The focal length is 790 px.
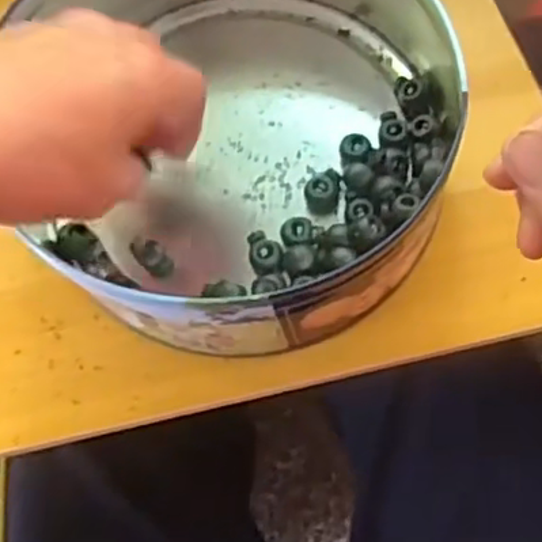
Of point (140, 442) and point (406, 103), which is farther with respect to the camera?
point (140, 442)

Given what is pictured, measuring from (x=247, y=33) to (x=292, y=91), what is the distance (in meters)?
0.042

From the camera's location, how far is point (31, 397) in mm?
375

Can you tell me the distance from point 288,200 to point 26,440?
0.156 metres

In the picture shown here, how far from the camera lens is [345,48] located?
1.327 feet

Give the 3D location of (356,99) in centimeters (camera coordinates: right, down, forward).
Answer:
(4.3, -8.6, 39.4)

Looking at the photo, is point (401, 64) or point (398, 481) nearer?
point (401, 64)

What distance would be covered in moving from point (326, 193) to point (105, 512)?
0.768 ft

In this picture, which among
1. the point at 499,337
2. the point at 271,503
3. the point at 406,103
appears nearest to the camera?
the point at 499,337

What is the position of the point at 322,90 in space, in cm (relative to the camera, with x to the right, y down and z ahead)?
(2.7, -9.1, 39.9)

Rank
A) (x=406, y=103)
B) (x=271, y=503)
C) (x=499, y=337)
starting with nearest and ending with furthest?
(x=499, y=337)
(x=406, y=103)
(x=271, y=503)

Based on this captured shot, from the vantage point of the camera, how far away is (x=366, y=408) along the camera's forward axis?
487mm

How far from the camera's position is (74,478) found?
1.574 feet

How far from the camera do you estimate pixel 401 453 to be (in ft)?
1.559

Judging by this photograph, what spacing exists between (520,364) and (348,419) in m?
0.113

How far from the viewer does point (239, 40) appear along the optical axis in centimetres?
41.2

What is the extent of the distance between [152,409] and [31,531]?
0.542ft

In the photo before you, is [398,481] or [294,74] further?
[398,481]

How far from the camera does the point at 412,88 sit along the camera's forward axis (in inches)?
15.08

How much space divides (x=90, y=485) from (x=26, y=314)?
0.447 ft

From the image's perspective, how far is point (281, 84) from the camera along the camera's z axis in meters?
0.402

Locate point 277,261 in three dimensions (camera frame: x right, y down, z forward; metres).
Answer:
(0.004, -0.004, 0.364)
